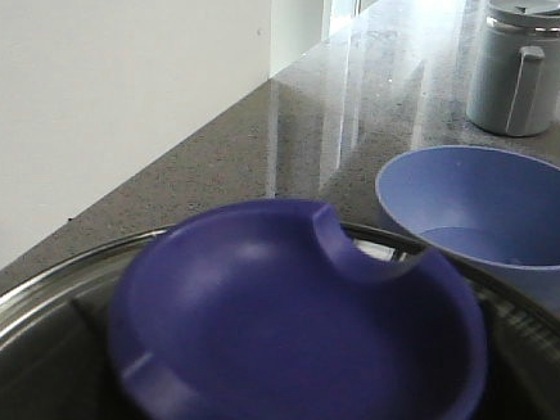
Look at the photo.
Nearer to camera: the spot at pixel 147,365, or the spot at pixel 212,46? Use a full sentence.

Between the spot at pixel 147,365 and the spot at pixel 212,46, the one more in the foreground is the spot at pixel 147,365.

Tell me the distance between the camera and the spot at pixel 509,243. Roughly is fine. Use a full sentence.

The range from the camera to the spot at pixel 509,243 is 45 cm.

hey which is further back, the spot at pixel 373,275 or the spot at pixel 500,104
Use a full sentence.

Between the spot at pixel 373,275 and the spot at pixel 500,104, the object deeper in the scene is the spot at pixel 500,104.

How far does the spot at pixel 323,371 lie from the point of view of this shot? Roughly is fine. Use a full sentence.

The z-distance from the camera to the spot at pixel 323,371 is 11 cm.

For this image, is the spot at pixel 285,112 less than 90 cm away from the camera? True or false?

true

